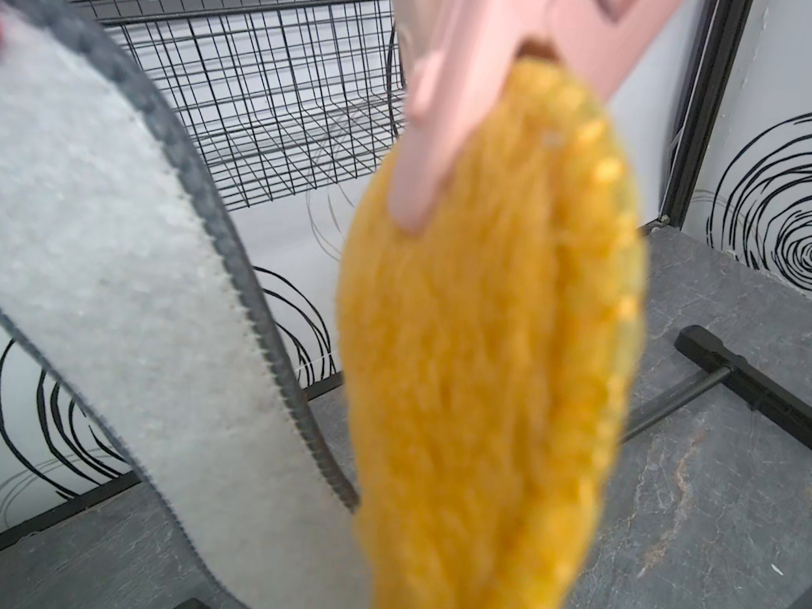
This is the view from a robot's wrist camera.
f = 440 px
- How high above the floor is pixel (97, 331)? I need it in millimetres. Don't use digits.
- Three hundred fifty-five millimetres
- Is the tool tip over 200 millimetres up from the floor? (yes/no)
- Yes
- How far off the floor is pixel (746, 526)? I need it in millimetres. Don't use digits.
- Zero millimetres
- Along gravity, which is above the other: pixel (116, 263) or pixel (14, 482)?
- Pixel (116, 263)
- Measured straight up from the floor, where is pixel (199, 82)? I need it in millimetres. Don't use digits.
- Three hundred fourteen millimetres
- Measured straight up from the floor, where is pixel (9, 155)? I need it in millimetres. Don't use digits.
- Three hundred seventy-nine millimetres
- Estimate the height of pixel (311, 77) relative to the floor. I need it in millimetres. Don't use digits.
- Three hundred millimetres
